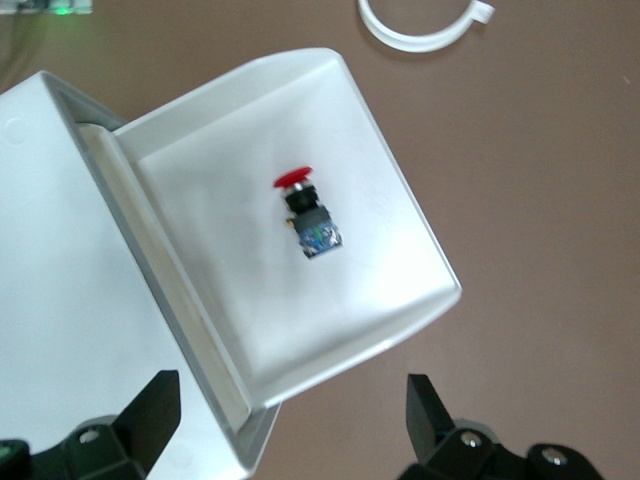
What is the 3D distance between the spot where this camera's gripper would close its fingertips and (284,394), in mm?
189

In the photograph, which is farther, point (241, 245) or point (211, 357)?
point (241, 245)

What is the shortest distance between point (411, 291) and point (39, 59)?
603 mm

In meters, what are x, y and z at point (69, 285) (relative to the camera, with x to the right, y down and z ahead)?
(-0.177, 0.031, 0.268)

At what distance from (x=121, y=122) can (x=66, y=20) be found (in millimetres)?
350

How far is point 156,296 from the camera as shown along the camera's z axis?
0.890 feet

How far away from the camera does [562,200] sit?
492 millimetres

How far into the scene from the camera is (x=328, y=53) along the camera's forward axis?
36.5cm

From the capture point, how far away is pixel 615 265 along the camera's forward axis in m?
0.48

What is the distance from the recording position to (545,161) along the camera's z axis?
495mm

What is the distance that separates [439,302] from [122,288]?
256 mm

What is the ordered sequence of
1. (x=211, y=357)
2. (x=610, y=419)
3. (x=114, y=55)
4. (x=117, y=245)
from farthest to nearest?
(x=114, y=55)
(x=610, y=419)
(x=211, y=357)
(x=117, y=245)

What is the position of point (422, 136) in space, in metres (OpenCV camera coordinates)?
(0.131, -0.138, 0.507)

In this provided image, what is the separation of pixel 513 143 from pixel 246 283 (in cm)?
38.4

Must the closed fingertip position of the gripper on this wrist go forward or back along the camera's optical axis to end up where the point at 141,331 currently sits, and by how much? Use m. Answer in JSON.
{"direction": "forward", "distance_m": 0.102}

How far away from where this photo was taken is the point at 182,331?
0.28 metres

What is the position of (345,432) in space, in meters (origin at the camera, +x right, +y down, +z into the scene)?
(0.030, 0.247, 0.499)

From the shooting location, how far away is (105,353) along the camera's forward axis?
266 mm

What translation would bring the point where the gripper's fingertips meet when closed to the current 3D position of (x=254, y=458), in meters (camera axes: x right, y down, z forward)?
(-0.039, 0.099, 0.118)

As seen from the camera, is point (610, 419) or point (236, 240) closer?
point (236, 240)

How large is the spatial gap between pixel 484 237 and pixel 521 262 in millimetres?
56

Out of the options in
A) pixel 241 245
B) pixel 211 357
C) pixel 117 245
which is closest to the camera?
pixel 117 245

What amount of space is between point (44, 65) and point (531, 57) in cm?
67.0

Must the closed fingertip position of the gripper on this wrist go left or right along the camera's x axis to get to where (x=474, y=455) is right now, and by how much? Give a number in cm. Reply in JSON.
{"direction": "right", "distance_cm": 5.0}

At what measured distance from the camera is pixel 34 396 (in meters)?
0.27

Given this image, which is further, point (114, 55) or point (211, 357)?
point (114, 55)

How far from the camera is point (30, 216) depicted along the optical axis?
27.0cm
